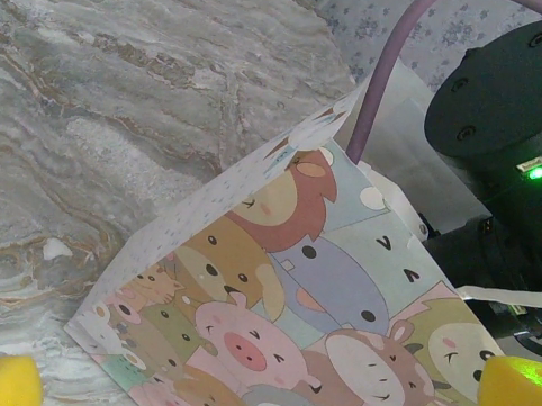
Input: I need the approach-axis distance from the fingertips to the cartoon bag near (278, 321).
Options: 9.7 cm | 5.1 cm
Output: 9.7 cm
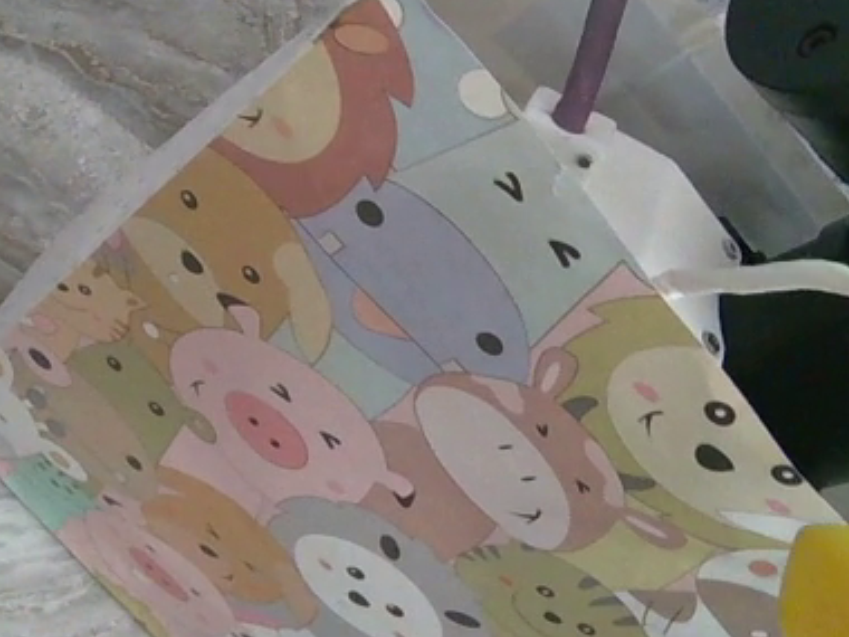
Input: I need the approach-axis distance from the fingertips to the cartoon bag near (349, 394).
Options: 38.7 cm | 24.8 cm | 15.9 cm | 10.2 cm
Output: 10.2 cm
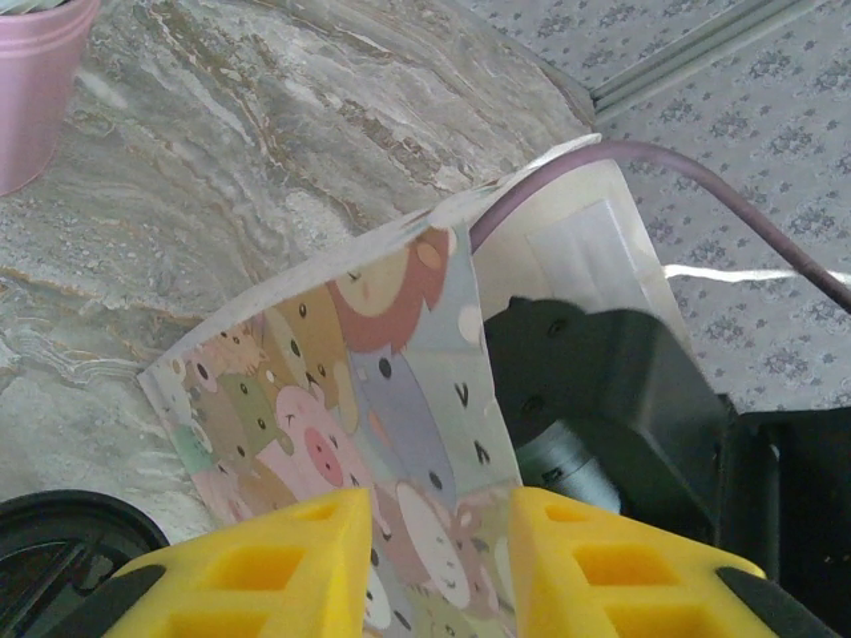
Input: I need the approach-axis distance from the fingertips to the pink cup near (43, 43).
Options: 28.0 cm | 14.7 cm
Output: 14.7 cm
